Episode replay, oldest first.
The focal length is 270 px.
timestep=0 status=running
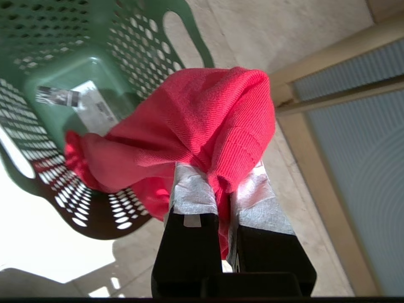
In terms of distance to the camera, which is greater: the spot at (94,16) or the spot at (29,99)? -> the spot at (29,99)
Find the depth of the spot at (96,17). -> 50.3 centimetres
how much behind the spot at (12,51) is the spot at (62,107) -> 15.0 centimetres
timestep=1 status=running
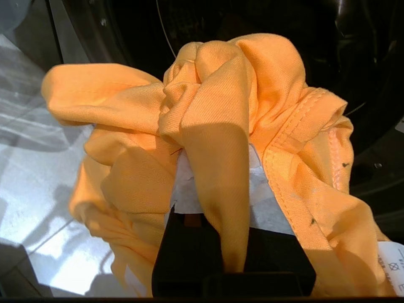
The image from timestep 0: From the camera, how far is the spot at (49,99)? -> 61.0 centimetres
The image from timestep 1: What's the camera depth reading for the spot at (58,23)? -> 49.6 centimetres
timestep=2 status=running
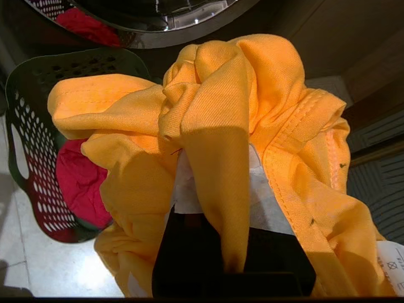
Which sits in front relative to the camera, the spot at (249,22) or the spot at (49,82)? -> the spot at (49,82)
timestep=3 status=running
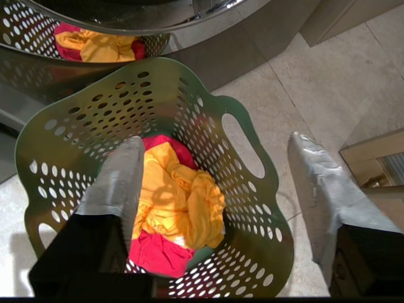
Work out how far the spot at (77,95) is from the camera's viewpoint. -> 38.3 centimetres
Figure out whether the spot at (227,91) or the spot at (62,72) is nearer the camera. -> the spot at (62,72)
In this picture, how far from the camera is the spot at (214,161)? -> 51.2 centimetres
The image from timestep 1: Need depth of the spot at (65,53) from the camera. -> 54.6 centimetres
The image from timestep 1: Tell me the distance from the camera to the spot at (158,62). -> 53.1 centimetres
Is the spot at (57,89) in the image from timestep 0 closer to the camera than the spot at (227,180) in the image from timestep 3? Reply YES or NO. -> NO
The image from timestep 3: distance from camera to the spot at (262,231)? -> 46.7 centimetres
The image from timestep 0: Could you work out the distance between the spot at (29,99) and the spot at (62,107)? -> 6.7 centimetres
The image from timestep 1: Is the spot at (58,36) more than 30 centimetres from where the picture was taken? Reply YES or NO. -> YES
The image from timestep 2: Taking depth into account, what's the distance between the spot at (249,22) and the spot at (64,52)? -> 44.1 centimetres
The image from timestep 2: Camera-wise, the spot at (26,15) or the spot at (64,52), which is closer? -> the spot at (26,15)
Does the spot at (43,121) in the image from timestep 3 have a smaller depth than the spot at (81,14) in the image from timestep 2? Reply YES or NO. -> YES
